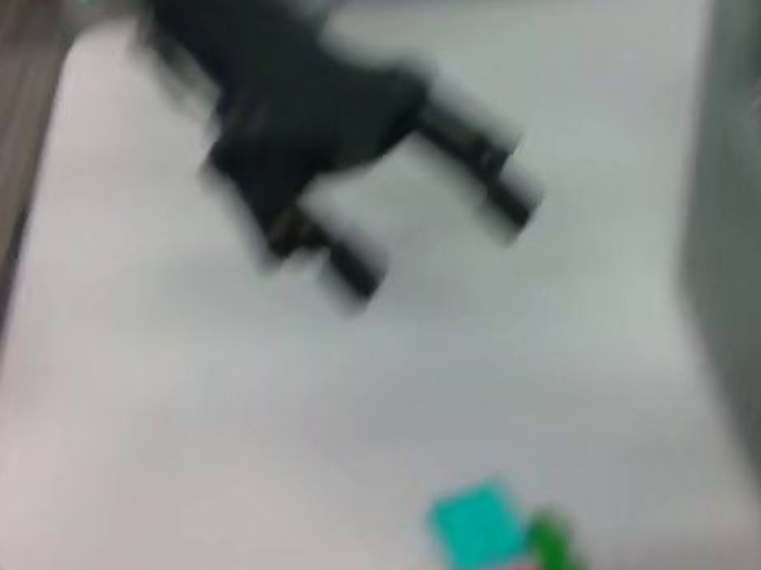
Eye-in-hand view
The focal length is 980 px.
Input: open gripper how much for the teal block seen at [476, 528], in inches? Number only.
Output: 1.3
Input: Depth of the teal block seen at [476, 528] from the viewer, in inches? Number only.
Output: 15.2
